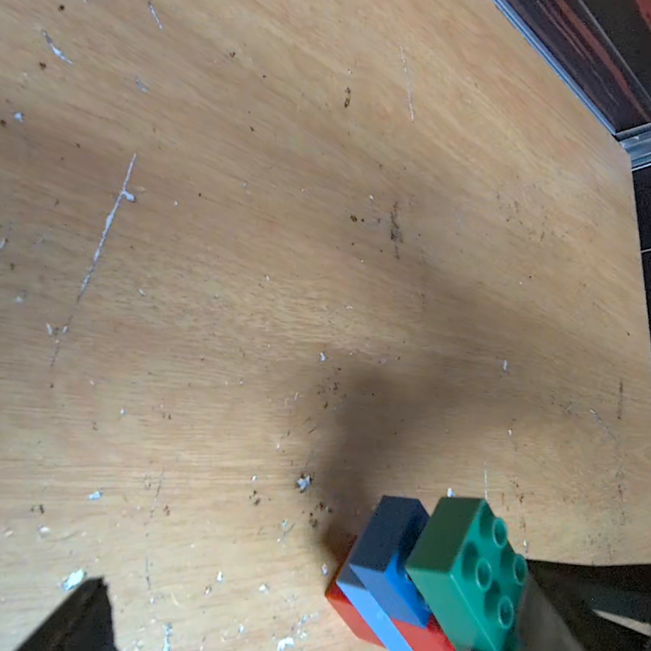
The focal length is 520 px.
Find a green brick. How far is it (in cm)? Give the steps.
Location: (465, 566)
Edges: (428, 604), (514, 551)
Size in the image = sqrt((514 - 428)^2 + (604 - 551)^2) = 101 px
Physical size: about 3.7 cm
Distance from the camera = focal length * physical size / size in the image = 520 * 3.7 / 101 = 19.0 cm
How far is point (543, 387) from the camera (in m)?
0.43
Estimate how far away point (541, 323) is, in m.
0.45
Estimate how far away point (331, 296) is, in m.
0.28
